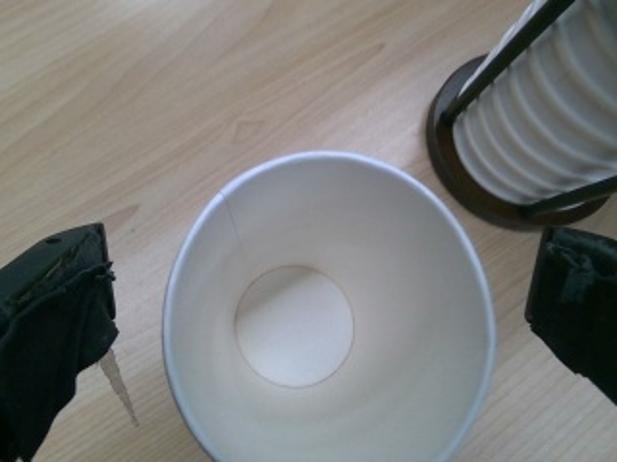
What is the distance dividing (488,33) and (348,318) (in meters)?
0.201

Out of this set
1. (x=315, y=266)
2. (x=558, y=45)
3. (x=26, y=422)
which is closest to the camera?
(x=26, y=422)

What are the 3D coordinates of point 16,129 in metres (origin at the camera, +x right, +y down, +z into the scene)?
(-0.164, -0.057, 0.221)

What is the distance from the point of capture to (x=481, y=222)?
237 mm

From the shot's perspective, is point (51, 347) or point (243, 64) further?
point (243, 64)

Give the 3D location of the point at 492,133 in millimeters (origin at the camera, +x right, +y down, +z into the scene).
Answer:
(85, -45, 201)

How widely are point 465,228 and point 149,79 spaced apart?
199 millimetres

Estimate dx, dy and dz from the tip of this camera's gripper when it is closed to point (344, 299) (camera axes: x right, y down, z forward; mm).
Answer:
(17, 27, 102)

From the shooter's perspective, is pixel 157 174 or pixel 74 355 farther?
pixel 157 174

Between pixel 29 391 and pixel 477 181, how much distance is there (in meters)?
0.220

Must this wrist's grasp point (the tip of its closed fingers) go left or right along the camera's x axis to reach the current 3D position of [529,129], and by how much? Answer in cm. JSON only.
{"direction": "right", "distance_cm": 9.1}

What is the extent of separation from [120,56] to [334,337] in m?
0.203

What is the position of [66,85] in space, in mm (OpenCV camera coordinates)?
(-141, -85, 232)

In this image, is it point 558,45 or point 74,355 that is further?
point 558,45

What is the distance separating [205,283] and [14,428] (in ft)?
0.238

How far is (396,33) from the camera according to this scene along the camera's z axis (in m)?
0.264

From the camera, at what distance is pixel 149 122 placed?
231 mm

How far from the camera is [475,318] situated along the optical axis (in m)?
0.116

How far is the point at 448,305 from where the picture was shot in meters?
0.129

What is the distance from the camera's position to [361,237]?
160 millimetres

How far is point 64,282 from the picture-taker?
69mm

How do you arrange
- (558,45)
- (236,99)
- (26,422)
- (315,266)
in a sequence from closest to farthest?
1. (26,422)
2. (558,45)
3. (315,266)
4. (236,99)

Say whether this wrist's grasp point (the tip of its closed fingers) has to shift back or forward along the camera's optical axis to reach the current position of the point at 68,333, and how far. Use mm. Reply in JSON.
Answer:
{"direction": "back", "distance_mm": 45}

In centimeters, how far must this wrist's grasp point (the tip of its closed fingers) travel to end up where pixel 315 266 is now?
10.0

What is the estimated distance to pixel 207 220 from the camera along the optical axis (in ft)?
0.362

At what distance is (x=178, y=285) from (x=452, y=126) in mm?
187

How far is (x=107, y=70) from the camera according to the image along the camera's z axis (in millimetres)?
237
